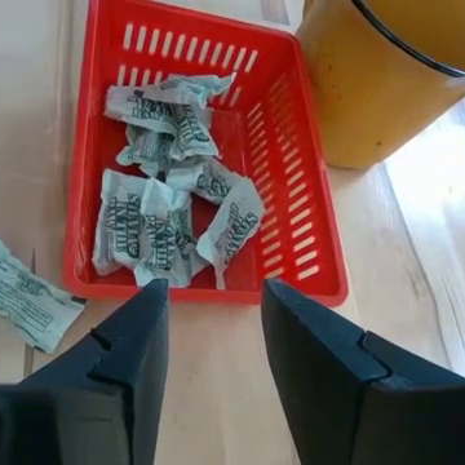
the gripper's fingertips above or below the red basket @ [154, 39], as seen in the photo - below
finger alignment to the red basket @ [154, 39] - 2.6 cm left, 7.2 cm up
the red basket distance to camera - 22.2 cm
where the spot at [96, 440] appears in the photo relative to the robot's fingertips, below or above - below
